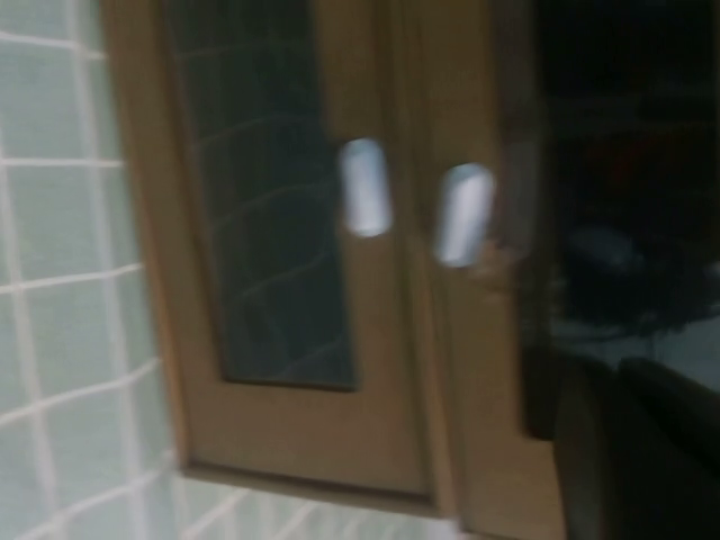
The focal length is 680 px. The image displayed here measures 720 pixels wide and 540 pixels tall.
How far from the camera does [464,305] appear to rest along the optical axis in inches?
10.52

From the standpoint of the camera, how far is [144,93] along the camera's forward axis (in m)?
0.315

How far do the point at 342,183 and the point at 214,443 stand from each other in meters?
0.148

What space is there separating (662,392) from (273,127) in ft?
0.730

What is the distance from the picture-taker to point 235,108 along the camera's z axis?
0.298 metres

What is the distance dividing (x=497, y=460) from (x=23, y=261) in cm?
20.4

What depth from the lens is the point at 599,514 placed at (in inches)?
2.70

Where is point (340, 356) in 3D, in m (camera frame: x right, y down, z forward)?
(-0.005, 0.035, 0.298)

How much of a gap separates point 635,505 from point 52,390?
0.263 metres

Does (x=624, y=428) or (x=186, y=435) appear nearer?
(x=624, y=428)

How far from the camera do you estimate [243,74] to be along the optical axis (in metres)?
0.293

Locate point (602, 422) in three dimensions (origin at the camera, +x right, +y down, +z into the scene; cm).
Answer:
(3.3, 1.9, 9.0)

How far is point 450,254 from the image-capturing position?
10.39 inches

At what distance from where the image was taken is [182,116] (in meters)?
0.310

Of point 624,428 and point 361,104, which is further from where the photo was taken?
point 361,104

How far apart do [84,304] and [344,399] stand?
0.121 m

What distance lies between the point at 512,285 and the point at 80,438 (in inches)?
7.57

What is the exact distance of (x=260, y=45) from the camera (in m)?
0.286

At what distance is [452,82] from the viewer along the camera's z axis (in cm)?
25.2

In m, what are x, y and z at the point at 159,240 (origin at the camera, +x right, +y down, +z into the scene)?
(-0.092, -0.018, 0.328)

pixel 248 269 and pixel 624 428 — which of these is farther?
pixel 248 269
